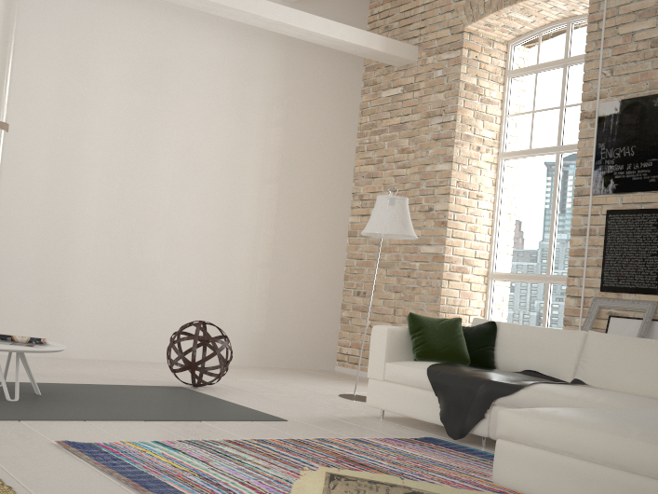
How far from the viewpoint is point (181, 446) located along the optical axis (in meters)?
4.17

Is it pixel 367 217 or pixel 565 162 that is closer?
pixel 565 162

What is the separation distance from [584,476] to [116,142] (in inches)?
231

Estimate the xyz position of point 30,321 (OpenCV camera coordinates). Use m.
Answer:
(-2.82, 0.70, 7.56)

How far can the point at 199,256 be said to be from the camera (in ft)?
28.5

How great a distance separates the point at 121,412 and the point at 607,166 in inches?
181

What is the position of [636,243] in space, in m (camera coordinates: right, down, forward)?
(2.41, -0.03, 7.06)

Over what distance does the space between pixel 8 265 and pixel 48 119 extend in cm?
144

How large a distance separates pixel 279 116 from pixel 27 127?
291cm

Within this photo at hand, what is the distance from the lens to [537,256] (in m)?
8.68

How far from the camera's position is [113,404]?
205 inches

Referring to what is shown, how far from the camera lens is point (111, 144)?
8060 millimetres

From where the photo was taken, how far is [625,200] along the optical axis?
23.6ft

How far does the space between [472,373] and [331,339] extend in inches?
172

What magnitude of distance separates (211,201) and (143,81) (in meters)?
1.45

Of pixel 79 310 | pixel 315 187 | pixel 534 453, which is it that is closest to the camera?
pixel 534 453

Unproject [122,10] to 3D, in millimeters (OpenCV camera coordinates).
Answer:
(-2061, -2370, 8125)

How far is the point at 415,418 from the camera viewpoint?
5801 mm

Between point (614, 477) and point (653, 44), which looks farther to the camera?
point (653, 44)

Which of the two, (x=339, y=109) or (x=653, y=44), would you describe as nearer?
(x=653, y=44)

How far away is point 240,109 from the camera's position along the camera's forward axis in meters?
8.99

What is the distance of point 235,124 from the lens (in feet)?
29.4

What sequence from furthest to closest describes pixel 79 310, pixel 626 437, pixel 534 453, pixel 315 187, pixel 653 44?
pixel 315 187
pixel 79 310
pixel 653 44
pixel 534 453
pixel 626 437
